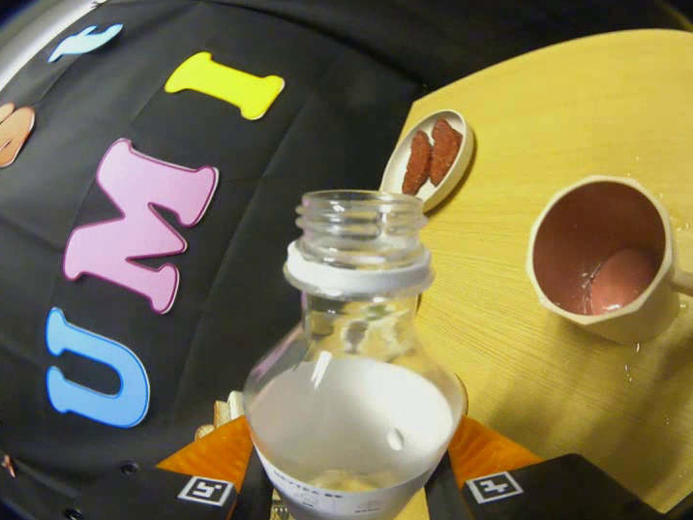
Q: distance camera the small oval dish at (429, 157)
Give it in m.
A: 0.470 meters
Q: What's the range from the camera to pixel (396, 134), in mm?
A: 777 millimeters
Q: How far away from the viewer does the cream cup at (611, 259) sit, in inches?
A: 6.7 inches
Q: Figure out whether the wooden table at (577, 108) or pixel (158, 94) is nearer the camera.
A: the wooden table at (577, 108)
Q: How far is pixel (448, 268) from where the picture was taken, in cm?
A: 36.6 centimeters
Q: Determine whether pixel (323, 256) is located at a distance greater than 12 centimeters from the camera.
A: no
